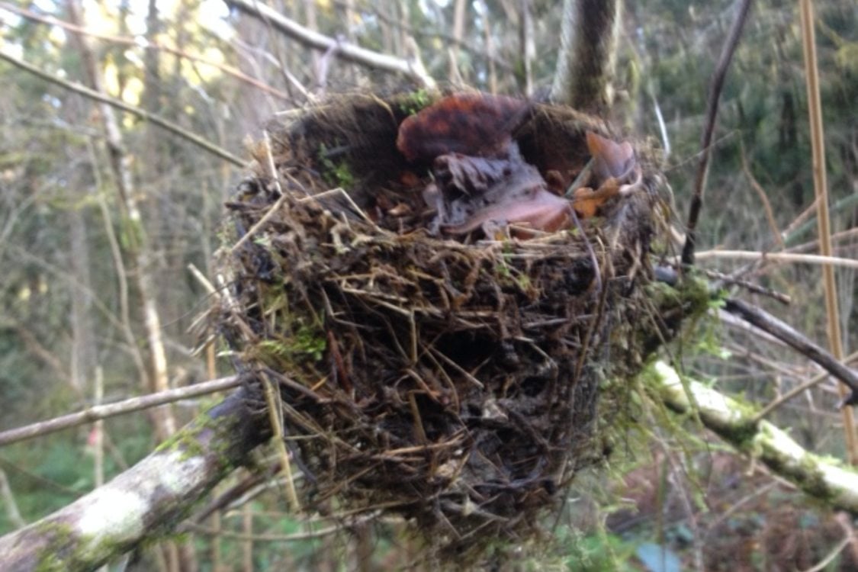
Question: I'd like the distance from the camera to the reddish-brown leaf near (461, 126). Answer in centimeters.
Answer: Somewhere near 36.7 centimeters.

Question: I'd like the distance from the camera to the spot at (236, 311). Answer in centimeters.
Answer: Somewhere near 31.6 centimeters.

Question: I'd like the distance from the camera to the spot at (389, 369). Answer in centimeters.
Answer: Somewhere near 30.9 centimeters.

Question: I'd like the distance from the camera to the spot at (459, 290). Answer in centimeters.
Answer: Somewhere near 30.8 centimeters.

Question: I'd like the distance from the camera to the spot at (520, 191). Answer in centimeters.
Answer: Somewhere near 36.2 centimeters.

